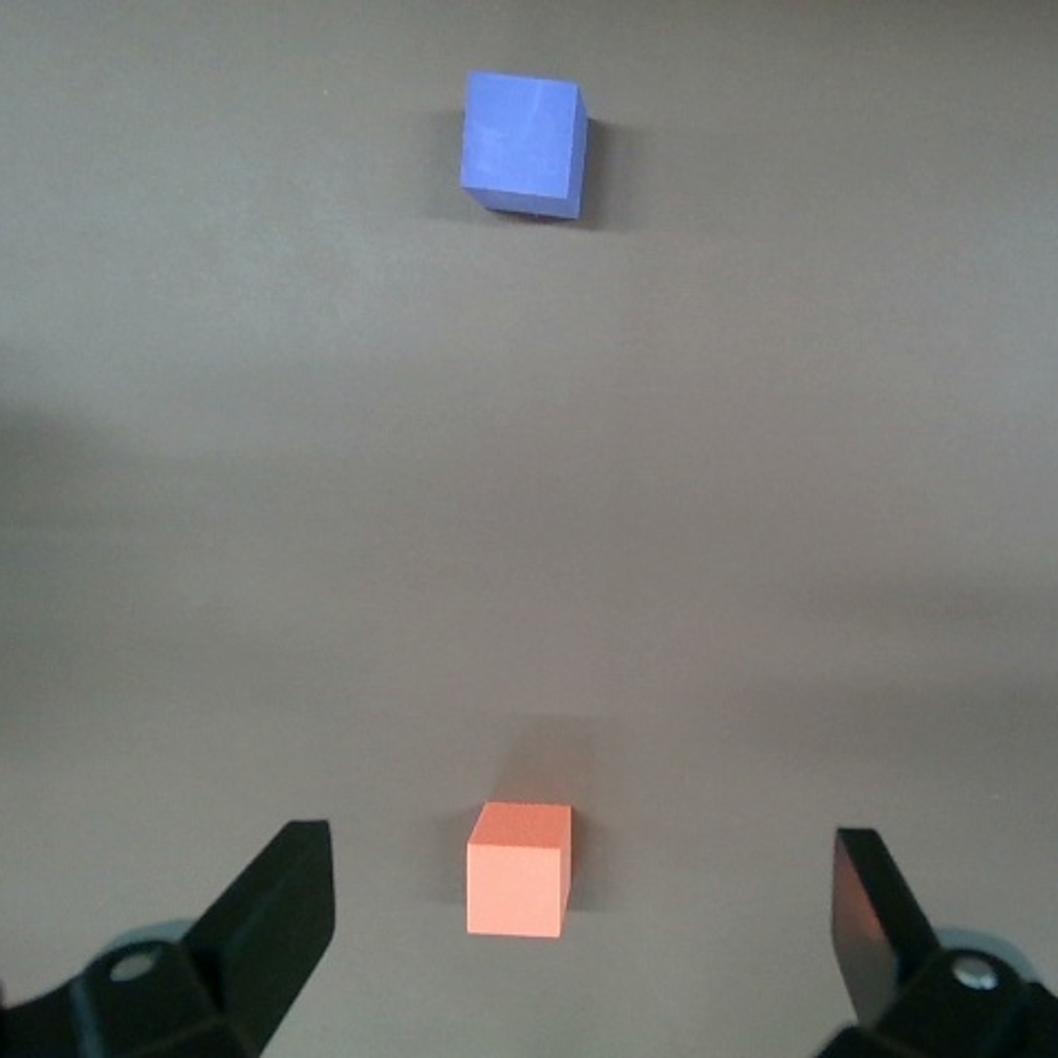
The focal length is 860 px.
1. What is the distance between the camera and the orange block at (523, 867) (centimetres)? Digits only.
53.0
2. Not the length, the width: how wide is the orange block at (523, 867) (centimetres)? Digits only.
6.5
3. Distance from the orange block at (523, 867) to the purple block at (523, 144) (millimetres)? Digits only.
423
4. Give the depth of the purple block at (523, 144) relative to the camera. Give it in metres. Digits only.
0.452
